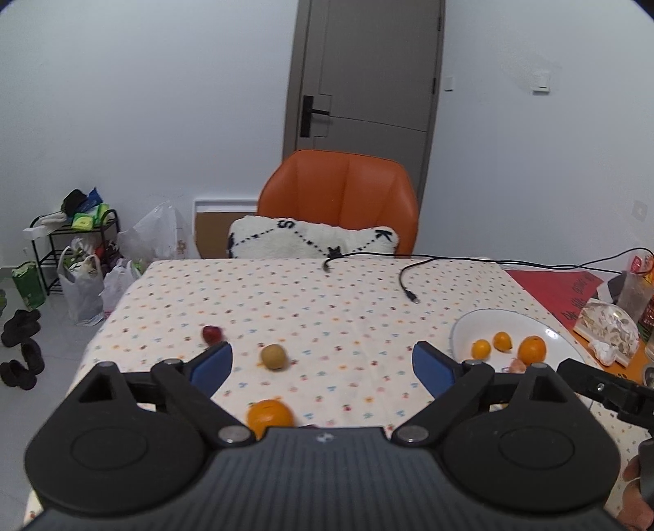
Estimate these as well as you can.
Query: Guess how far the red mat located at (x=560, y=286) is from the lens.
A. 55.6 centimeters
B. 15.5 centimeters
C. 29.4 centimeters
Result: A. 55.6 centimeters
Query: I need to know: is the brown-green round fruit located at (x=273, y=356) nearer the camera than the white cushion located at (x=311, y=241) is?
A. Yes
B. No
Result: A. Yes
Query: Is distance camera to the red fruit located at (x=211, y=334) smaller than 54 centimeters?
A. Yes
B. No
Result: A. Yes
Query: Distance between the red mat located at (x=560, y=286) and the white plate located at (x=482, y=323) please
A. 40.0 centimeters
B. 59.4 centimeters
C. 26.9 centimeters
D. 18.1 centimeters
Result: A. 40.0 centimeters
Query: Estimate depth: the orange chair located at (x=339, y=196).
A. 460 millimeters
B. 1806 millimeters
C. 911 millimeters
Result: C. 911 millimeters
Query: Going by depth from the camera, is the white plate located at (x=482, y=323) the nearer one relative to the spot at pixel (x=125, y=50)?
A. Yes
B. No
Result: A. Yes
